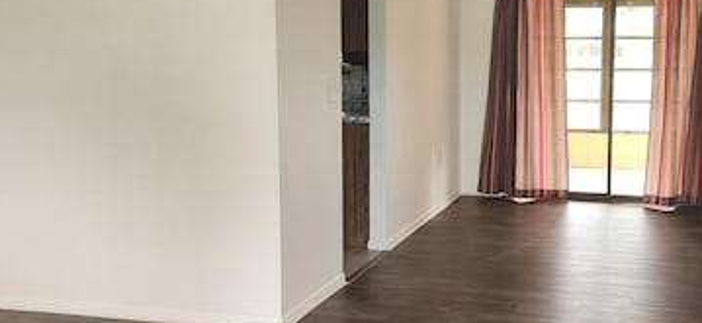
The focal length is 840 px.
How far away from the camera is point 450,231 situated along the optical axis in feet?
18.8

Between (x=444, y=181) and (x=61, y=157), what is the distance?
319cm

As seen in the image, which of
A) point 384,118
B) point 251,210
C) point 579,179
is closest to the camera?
point 251,210

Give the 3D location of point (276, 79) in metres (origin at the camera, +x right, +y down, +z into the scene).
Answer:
(-0.32, -0.36, 3.69)

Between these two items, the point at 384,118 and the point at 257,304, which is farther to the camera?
the point at 384,118

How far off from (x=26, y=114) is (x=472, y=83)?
12.4 ft

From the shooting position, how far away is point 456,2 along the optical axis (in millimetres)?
6650

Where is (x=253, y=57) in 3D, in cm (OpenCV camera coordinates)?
(-42, -45, 370)

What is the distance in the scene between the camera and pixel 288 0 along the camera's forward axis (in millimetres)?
3739

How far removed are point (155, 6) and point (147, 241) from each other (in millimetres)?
1072

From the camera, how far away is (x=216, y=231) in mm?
3903

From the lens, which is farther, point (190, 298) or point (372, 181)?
point (372, 181)

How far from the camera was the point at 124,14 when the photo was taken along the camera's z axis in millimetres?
3887

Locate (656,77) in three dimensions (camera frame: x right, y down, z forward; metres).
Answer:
(2.38, -0.66, 6.28)

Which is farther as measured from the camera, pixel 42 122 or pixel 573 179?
pixel 573 179

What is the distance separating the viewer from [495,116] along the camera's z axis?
6.74m

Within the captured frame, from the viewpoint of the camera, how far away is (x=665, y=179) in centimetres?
633

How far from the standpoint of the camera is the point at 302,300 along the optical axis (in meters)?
4.06

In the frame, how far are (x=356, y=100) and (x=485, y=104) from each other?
180 cm

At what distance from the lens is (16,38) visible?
13.5ft

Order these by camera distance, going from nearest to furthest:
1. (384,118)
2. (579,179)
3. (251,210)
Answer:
(251,210) < (384,118) < (579,179)

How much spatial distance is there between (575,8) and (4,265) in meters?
4.55

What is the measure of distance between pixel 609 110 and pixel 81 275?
14.1 ft
